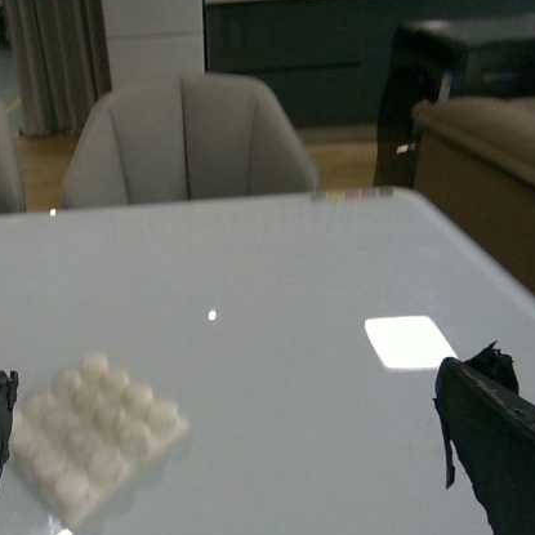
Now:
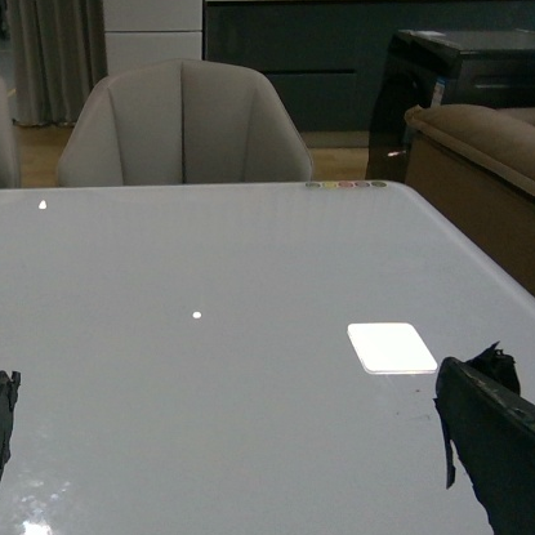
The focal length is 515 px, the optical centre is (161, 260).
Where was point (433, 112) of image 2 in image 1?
[441, 107]
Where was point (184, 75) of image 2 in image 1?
[184, 90]
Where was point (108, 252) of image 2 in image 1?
[113, 278]
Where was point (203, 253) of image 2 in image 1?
[207, 276]
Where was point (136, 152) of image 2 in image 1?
[138, 169]
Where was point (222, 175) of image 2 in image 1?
[226, 188]
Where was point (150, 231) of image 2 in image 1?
[154, 254]
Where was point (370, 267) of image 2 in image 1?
[377, 285]
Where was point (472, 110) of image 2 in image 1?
[481, 103]
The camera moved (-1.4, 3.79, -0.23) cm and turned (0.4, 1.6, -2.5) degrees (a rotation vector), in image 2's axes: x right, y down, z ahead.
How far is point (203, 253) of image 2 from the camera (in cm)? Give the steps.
Same point in image 1: (207, 276)
Lens distortion: small
Corrected for the turn = (207, 276) rotated by (-0.4, -1.6, 2.5) degrees = (192, 281)
Disparity in y = 281 − 253 = 28 px
Pixels from centre = 281 − 260 = 21 px
Depth = (focal length × move down − pixels from centre × move ahead) / disparity = (515 × 3.79 − 21 × (-0.23)) / 28 = (1951.85 − (-4.83)) / 28 = 1956.68 / 28 = 69.9 cm
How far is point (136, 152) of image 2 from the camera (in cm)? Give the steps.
Same point in image 1: (138, 169)
Lens distortion: small
Corrected for the turn = (138, 169) rotated by (-0.4, -1.6, 2.5) degrees = (128, 171)
Disparity in y = 171 − 152 = 19 px
Pixels from centre = 171 − 260 = -89 px
Depth = (focal length × move down − pixels from centre × move ahead) / disparity = (515 × 3.79 − (-89) × (-0.23)) / 19 = (1951.85 − 20.47) / 19 = 1931.38 / 19 = 101.7 cm
